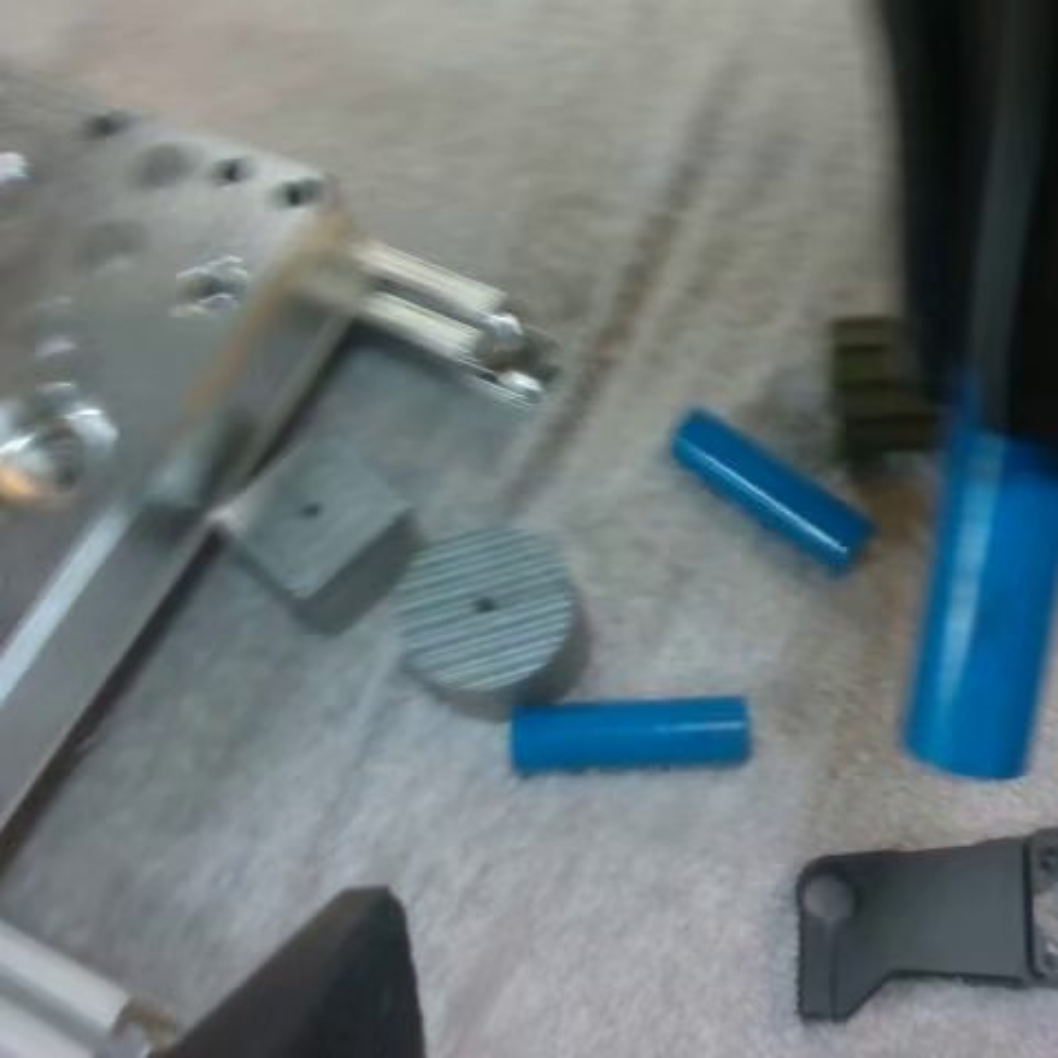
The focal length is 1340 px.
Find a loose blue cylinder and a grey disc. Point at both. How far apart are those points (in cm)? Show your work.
Loose blue cylinder: pixel (631, 735), depth: about 35.8 cm
Grey disc: pixel (490, 620), depth: about 36.1 cm
Gap across the image: about 4.9 cm
Depth gap = 36.1 - 35.8 = 0.3 cm
Straight-line distance = sqrt(gap across the image^2 + depth gap^2) = sqrt(4.9^2 + 0.3^2) = 4.9 cm
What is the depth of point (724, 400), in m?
0.415
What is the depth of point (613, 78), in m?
0.470
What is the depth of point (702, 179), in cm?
44.9
